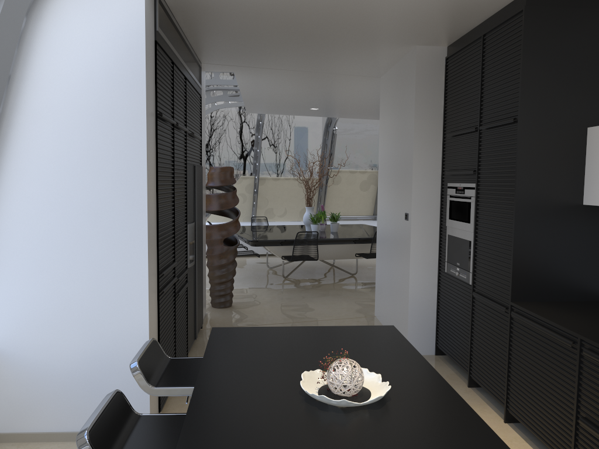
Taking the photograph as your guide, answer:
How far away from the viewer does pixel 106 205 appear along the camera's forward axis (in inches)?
125

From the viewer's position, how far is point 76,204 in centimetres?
316

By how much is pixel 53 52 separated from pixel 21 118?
438mm

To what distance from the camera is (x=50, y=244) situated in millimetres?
3173

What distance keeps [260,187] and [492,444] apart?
33.0 feet

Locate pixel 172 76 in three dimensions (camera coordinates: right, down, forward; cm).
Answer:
(-97, -113, 396)

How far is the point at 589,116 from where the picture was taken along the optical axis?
345 cm

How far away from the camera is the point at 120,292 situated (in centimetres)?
322

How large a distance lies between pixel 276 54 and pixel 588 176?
3047mm

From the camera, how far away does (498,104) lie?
12.3 feet

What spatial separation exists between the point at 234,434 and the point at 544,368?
7.38 ft

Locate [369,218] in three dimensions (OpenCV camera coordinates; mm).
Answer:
(1691, -147, 12447)

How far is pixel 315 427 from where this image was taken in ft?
5.54

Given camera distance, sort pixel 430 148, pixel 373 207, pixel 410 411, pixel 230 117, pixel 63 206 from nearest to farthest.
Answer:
1. pixel 410 411
2. pixel 63 206
3. pixel 430 148
4. pixel 230 117
5. pixel 373 207

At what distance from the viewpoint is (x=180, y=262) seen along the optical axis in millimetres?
4394

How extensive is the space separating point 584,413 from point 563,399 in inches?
7.5

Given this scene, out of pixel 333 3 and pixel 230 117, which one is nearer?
pixel 333 3

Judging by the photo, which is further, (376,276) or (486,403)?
(376,276)

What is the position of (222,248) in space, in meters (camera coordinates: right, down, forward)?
(-0.97, 0.30, 6.56)

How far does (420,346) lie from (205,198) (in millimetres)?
2922

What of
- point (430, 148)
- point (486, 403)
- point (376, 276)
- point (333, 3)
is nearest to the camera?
point (333, 3)

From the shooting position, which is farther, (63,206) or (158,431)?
(63,206)

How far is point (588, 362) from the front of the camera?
2.70m
